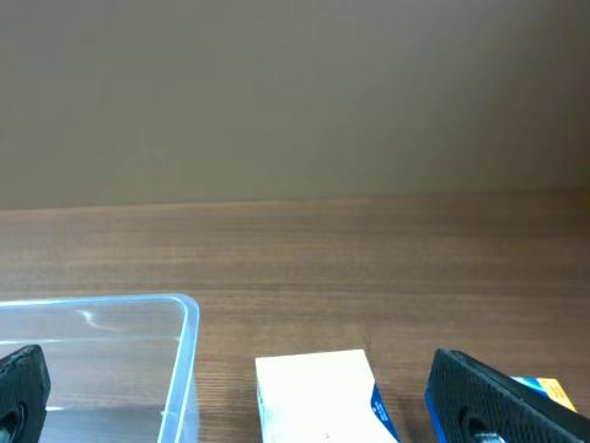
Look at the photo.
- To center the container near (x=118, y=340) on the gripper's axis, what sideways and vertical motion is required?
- Left by 9.3 centimetres, down by 12.2 centimetres
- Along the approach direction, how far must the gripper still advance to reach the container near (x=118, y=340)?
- 14.7 centimetres
